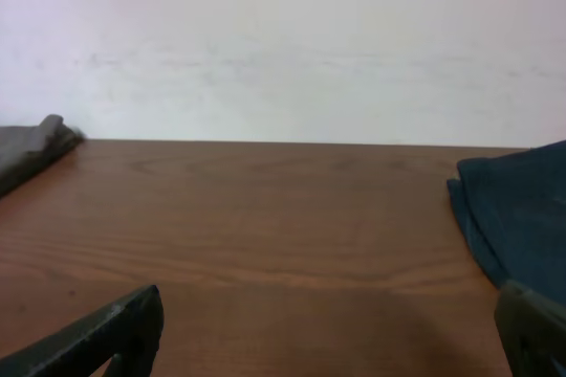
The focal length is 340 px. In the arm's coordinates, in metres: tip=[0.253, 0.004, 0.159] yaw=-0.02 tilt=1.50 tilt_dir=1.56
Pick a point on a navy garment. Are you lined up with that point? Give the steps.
Navy garment: pixel (558, 208)
Going straight down, the gripper lands: below the picture
Gap right in the picture ~ 0.257 m
Gap up in the picture ~ 0.260 m
Picture right, in the arm's axes = (cos(yaw), sin(yaw)) = (cos(-0.02), sin(-0.02)) = (1.000, -0.020)
Picture up, in the arm's axes = (-sin(yaw), cos(yaw)) = (0.020, 1.000)
Move = gap right * picture right + gap up * picture up = 0.257 * (1.000, -0.020) + 0.260 * (0.020, 1.000) = (0.262, 0.255) m
Goal = tip + move = (0.253, 0.004) + (0.262, 0.255) = (0.515, 0.259) m
Distance to move = sqrt(0.262**2 + 0.255**2) = 0.366 m
Lined up (within 0.02 m)? 0.366 >= 0.02, so no
